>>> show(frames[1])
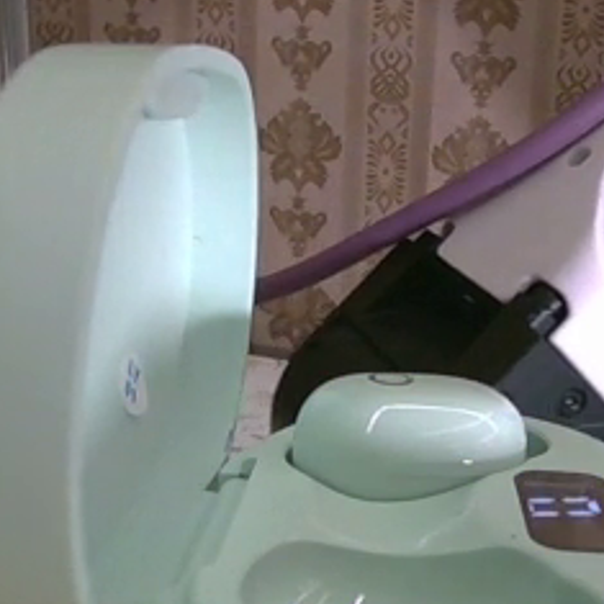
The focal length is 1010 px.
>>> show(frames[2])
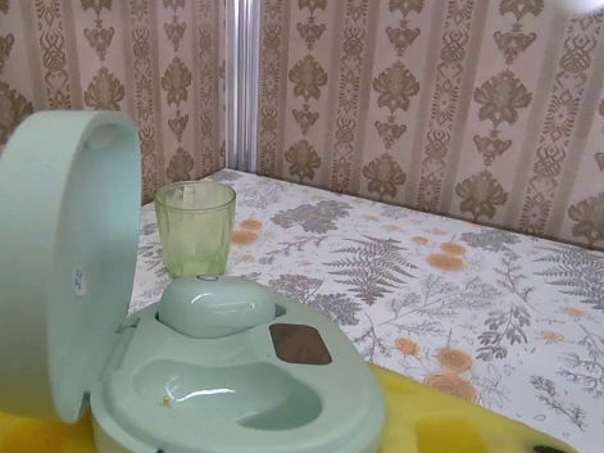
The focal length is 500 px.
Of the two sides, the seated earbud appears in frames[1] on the right.
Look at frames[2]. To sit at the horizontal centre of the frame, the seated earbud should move right.
